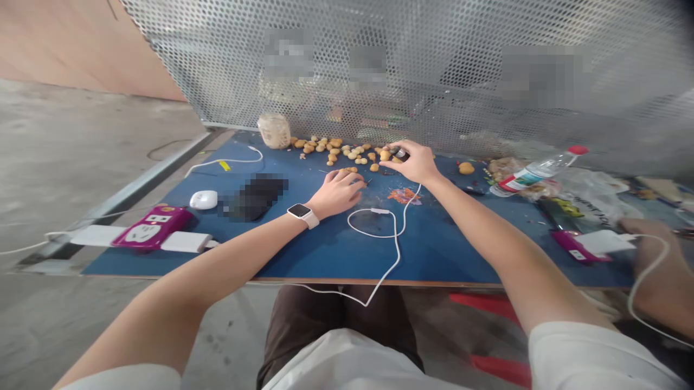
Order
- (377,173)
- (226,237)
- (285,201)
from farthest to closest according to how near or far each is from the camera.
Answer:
(377,173) → (285,201) → (226,237)

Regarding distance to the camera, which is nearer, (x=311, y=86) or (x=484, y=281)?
(x=484, y=281)

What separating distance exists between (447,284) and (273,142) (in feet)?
2.086

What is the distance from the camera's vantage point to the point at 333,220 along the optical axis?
0.376m

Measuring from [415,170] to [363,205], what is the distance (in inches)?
6.37

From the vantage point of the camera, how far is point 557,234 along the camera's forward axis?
0.441m

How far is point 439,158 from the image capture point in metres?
0.670

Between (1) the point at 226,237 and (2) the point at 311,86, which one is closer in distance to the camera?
(1) the point at 226,237

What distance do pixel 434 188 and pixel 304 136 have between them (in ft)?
1.610

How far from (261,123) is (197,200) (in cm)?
31.4

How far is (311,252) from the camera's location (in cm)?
32.1

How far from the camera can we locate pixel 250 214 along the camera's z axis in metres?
0.366

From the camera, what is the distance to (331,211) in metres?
0.344

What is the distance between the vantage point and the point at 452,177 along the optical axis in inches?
23.14

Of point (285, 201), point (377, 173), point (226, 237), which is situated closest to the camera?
point (226, 237)

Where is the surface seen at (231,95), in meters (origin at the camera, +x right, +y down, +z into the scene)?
(-0.332, -0.402, 0.499)

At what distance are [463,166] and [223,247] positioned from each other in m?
0.742

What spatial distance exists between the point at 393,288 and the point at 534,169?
61.2 cm

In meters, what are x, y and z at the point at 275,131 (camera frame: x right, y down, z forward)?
(-0.196, -0.250, 0.481)

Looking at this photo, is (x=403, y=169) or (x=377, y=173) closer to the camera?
(x=403, y=169)

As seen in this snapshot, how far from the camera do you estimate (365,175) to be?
20.28 inches

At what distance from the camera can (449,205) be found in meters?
0.339

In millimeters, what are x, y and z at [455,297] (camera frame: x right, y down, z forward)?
(662, 793, 1005)
